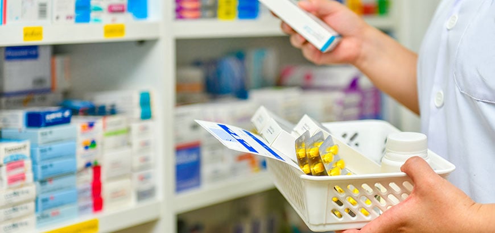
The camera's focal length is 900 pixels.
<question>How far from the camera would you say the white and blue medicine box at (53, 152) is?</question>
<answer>1.20 m</answer>
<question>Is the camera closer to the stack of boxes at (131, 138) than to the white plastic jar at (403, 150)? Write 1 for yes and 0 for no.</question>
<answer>0</answer>
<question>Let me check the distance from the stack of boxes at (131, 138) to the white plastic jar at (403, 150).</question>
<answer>0.47 m</answer>
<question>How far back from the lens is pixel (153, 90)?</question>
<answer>1.34 m</answer>
